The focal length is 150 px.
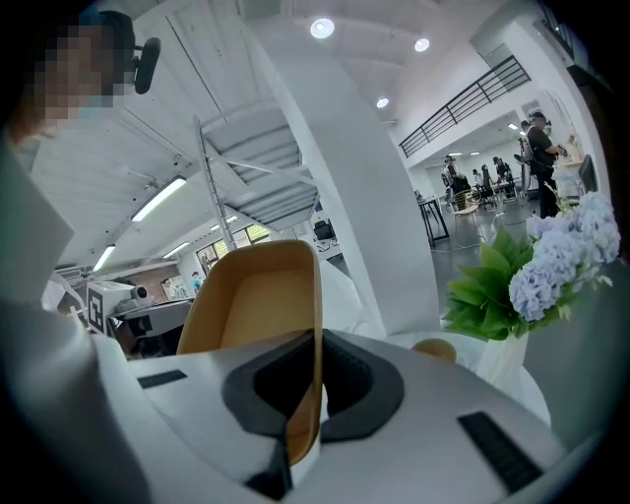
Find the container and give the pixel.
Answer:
(250,305)

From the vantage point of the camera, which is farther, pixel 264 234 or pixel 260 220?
pixel 264 234

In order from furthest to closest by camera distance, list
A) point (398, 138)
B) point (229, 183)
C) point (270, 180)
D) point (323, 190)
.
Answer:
point (398, 138), point (229, 183), point (270, 180), point (323, 190)

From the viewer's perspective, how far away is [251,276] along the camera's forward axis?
0.16m

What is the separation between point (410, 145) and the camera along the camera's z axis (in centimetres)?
404.0

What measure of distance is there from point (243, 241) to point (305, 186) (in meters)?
4.43

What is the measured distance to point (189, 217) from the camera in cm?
300.1

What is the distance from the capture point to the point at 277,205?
1.06m

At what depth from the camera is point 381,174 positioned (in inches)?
15.13

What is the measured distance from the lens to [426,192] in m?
4.31

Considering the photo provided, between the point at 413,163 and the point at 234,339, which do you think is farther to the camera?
the point at 413,163

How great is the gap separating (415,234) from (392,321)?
29.0cm

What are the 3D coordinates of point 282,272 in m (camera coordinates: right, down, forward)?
(-0.039, 0.021, 0.163)

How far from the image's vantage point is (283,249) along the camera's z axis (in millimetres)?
154

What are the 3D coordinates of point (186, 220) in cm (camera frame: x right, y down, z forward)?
(-337.4, -85.7, 308.5)

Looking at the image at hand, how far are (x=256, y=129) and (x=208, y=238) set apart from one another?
460.4 cm

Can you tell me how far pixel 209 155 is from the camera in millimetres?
530

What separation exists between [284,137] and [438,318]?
4.478 ft
